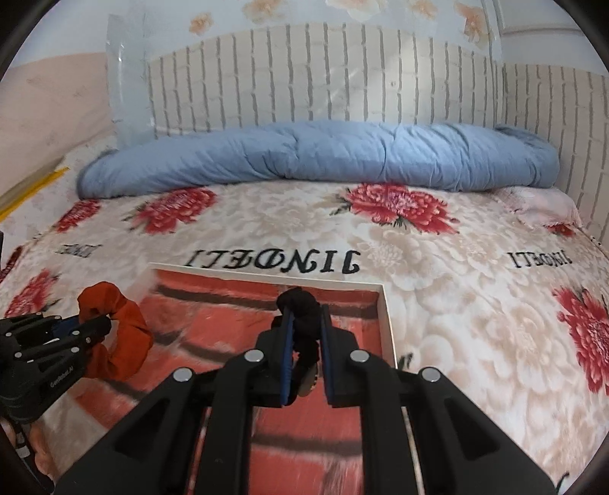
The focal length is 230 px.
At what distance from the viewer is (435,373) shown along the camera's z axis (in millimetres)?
60

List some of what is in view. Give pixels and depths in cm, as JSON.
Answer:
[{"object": "white brick-pattern wall", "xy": [305, 76], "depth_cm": 81.0}, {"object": "black scrunchie", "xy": [301, 312], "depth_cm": 11.5}]

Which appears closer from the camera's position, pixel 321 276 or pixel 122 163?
pixel 321 276

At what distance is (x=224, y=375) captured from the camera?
0.206 feet

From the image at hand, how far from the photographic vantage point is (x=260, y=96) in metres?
0.871

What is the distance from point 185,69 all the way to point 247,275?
3.749 feet

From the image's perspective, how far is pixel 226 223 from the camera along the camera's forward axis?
0.461 m

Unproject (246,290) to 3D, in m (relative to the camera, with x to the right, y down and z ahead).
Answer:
(-0.076, 0.052, 0.296)

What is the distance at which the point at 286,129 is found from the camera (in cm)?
67.7

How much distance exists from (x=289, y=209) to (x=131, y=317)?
386 millimetres

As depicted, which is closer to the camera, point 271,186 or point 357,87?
point 271,186

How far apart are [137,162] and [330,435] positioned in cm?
93.1

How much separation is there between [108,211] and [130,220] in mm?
224

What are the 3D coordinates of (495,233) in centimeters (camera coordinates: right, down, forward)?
(43.0, -3.7, 40.2)

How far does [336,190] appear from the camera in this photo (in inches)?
23.23

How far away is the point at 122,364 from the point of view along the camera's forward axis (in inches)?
5.13

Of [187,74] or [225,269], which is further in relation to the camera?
[187,74]

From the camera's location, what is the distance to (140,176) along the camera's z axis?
2.088ft
